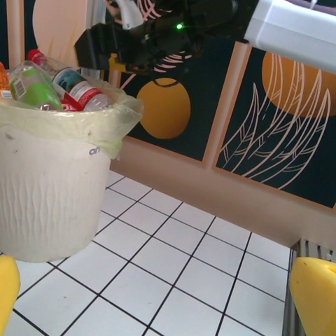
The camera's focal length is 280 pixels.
Q1. How much left-right adjustment before the fingers are lined up with the bin @ x=32, y=189 (cm)? Round it.
A1. left by 19cm

Q2. Compute the distance along the gripper's forward axis from the finger tips to the bin @ x=32, y=189. (in cm) Round it.
A2. roughly 30cm

